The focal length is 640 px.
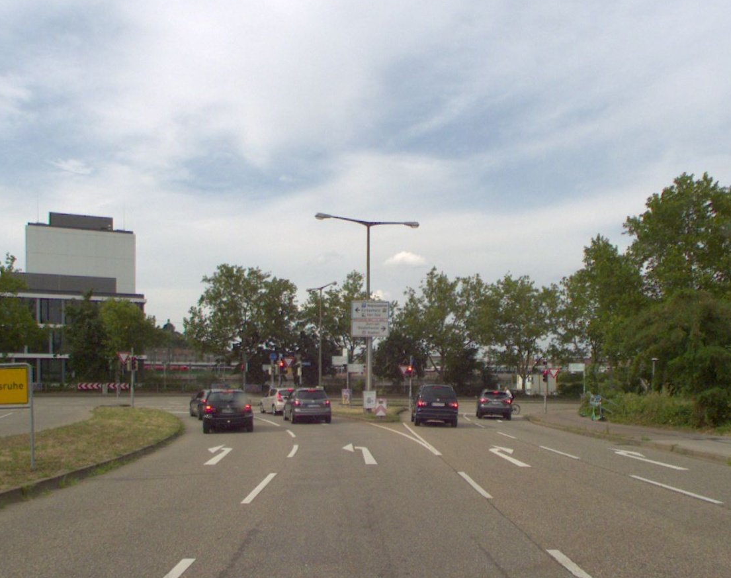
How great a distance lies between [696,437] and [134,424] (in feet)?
60.4

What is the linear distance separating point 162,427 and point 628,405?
73.6 ft

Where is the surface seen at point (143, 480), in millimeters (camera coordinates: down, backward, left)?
(3118, -10179, 3702)

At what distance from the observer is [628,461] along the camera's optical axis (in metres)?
13.9

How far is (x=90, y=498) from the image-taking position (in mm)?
8513

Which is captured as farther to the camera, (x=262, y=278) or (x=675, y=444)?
(x=262, y=278)

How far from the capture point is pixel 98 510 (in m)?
7.58

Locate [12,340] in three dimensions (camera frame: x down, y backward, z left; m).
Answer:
(4.45, -54.62, 30.60)

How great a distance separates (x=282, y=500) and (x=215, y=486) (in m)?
1.71

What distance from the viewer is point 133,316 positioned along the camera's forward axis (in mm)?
60100

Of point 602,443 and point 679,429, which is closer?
point 602,443

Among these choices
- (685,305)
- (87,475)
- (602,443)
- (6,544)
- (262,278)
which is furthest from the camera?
(262,278)

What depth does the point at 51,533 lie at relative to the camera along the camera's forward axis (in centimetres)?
648

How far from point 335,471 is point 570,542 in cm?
591

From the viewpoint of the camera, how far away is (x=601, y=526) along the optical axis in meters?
6.97

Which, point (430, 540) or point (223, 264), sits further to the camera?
point (223, 264)

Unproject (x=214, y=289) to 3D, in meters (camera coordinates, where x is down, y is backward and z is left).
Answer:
(0.16, -65.28, 15.38)

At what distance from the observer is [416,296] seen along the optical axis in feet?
257

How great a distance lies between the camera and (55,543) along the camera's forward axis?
5971 millimetres

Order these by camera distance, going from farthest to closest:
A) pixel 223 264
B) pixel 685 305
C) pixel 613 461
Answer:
pixel 223 264
pixel 685 305
pixel 613 461

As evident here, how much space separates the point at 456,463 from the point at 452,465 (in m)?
0.34

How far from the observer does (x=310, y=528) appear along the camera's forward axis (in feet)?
22.0

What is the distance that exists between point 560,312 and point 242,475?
7221 centimetres
